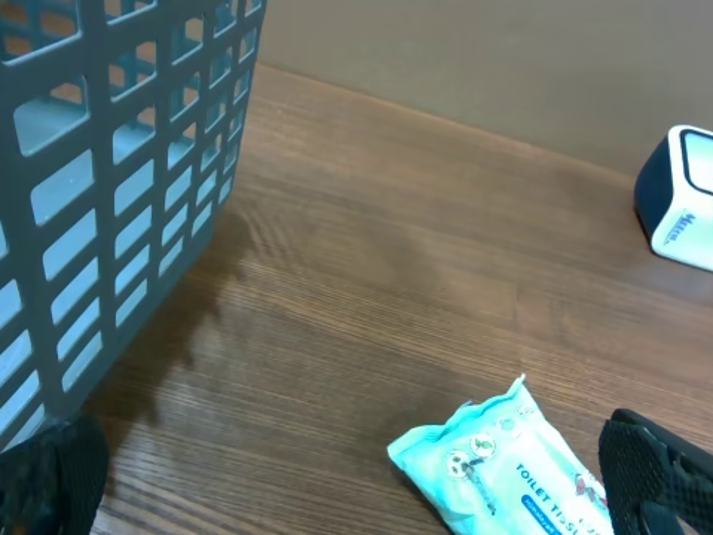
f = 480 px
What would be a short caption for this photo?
Basket and tissue packet on wooden table
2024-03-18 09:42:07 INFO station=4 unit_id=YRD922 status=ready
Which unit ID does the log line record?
YRD922
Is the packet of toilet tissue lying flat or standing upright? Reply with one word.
Flat
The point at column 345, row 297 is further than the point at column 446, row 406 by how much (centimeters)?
4.9 cm.
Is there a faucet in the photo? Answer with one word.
No
